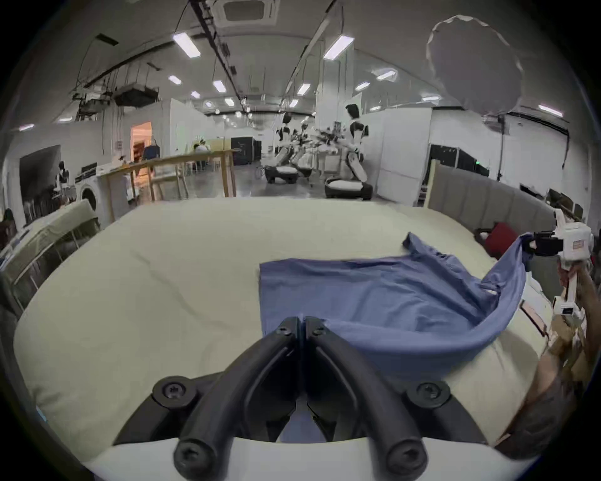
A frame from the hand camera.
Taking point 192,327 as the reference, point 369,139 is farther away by 285.0 cm.
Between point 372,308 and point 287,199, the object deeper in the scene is point 287,199.
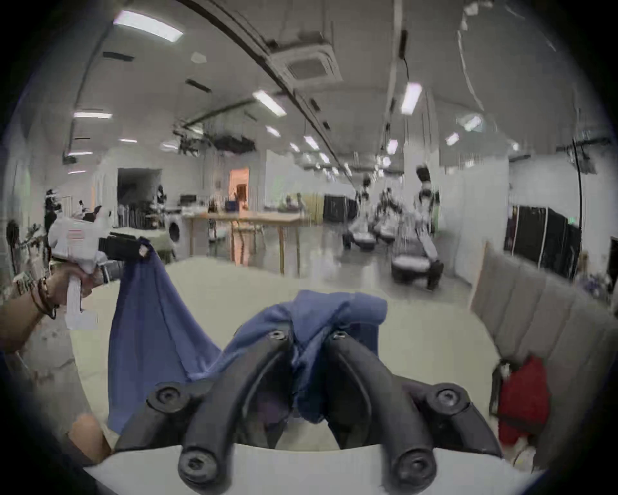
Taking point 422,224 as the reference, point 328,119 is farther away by 492.5 cm.
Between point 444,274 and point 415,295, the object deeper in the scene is point 444,274.
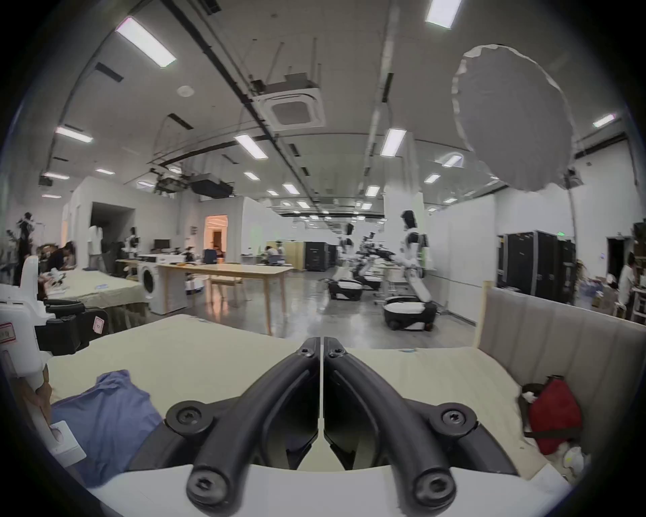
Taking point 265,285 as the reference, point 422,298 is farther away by 37.0 cm.
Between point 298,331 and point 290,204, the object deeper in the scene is point 290,204.
